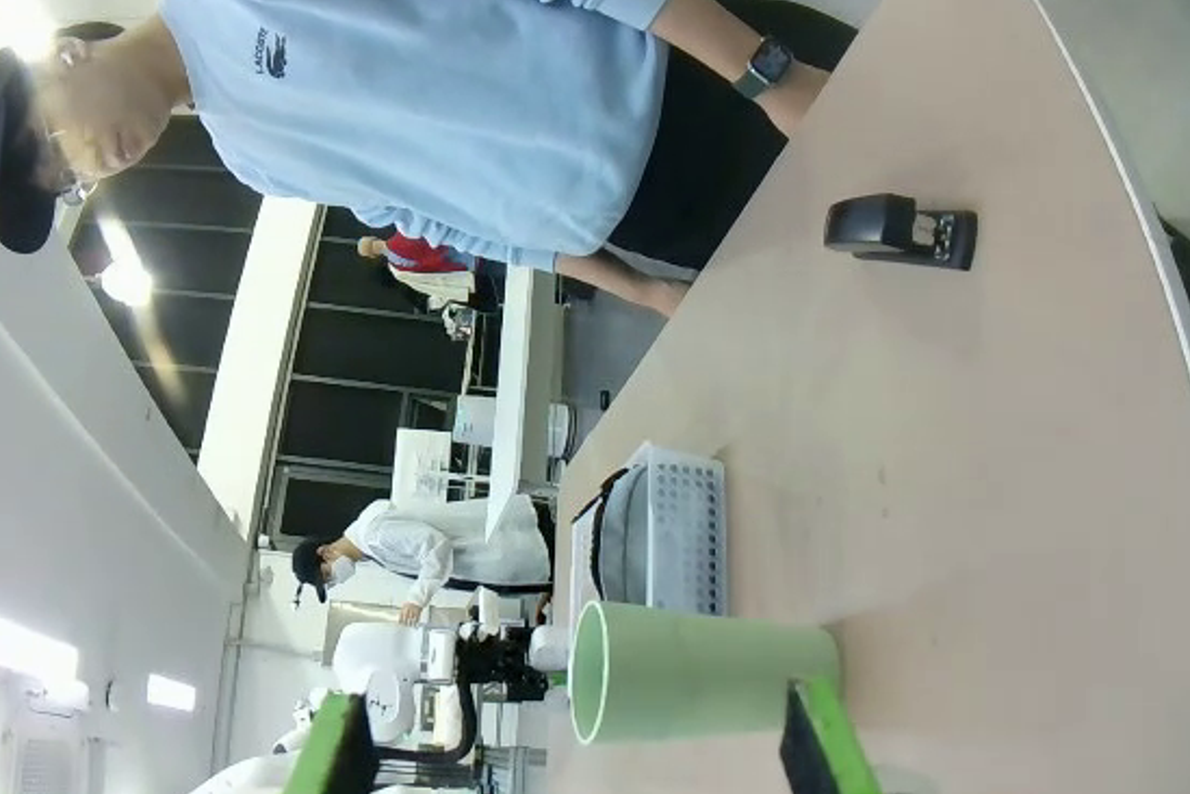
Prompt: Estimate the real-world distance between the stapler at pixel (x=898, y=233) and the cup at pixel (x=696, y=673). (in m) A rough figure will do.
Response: Just about 0.26 m.

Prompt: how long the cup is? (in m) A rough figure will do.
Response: Somewhere around 0.17 m.

